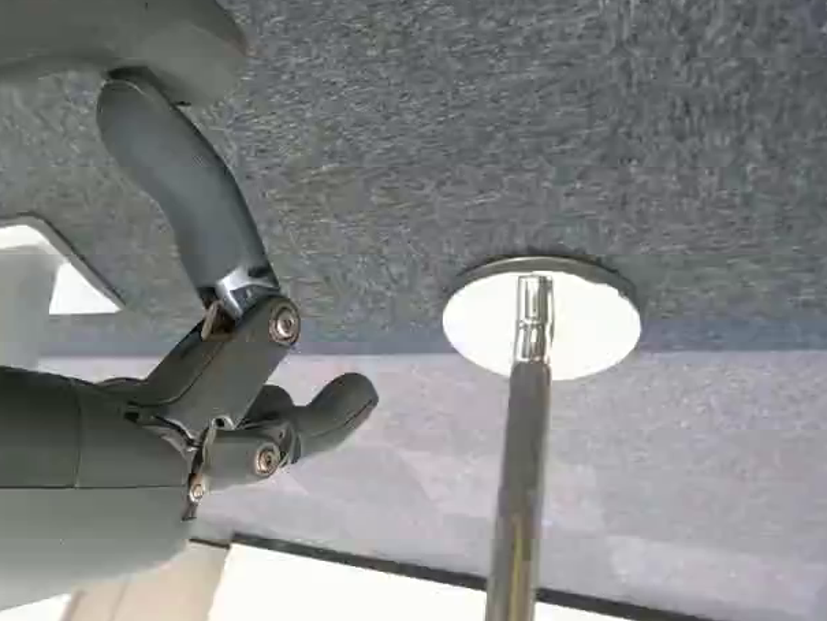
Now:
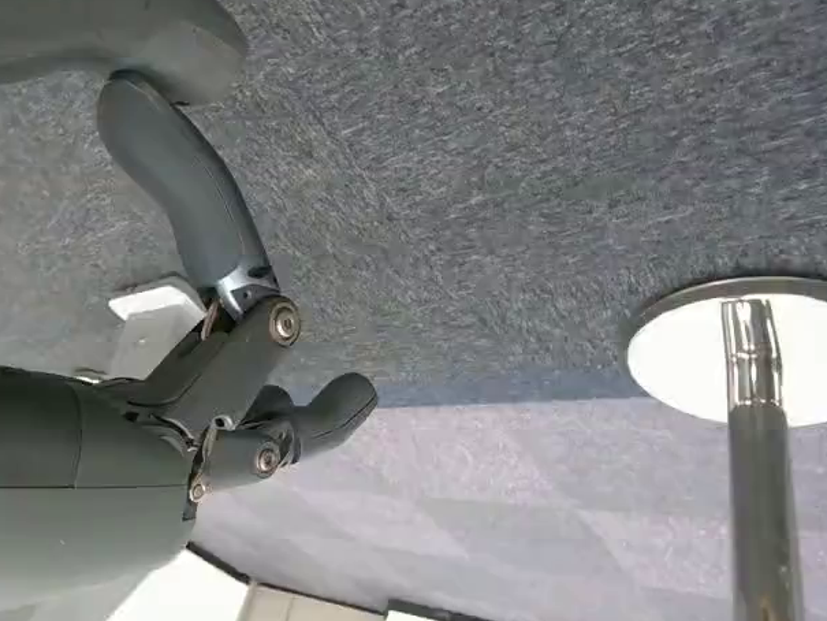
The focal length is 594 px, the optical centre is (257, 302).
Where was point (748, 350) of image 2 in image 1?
[532, 318]
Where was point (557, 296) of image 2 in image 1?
[390, 261]
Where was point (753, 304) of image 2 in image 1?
[541, 279]
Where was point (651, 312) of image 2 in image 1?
[464, 281]
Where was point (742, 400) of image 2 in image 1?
[523, 357]
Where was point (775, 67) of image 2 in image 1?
[566, 84]
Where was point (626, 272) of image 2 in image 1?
[447, 245]
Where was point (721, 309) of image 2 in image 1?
[517, 282]
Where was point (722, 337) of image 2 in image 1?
[515, 305]
